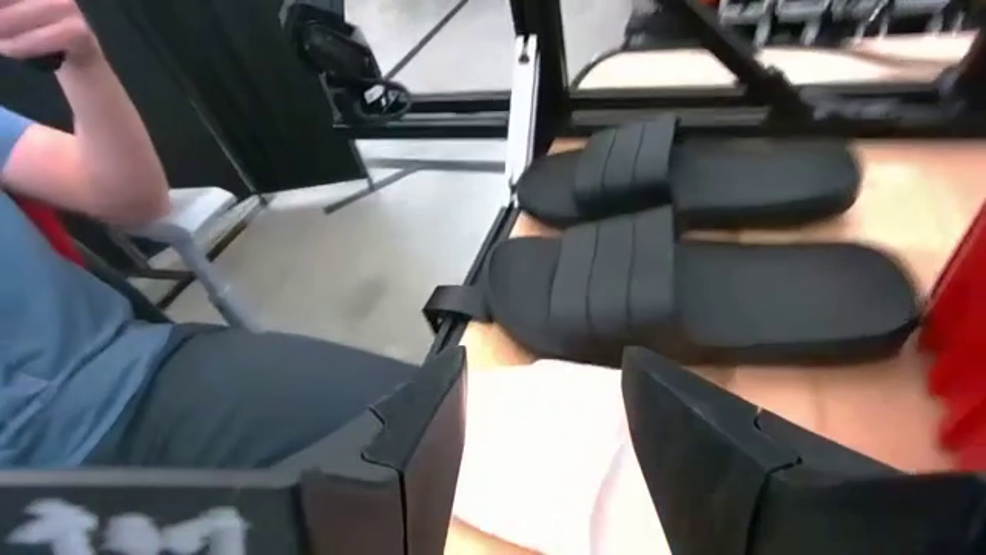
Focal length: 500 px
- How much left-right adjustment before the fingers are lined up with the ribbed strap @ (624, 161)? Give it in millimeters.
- My estimate is 89mm to the right.
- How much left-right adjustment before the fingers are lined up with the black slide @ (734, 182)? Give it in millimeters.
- My estimate is 170mm to the right.
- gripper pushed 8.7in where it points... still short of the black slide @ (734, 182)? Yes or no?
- yes
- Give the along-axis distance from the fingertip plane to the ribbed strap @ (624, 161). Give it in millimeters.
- 298mm or so.
